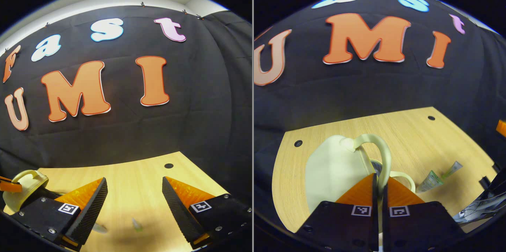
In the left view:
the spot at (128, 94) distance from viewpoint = 576 mm
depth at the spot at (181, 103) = 620 mm
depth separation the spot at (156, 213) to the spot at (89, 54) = 172 mm
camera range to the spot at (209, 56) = 463 mm
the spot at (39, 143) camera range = 633 mm
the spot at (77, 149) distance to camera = 670 mm
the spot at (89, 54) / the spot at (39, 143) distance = 684 mm
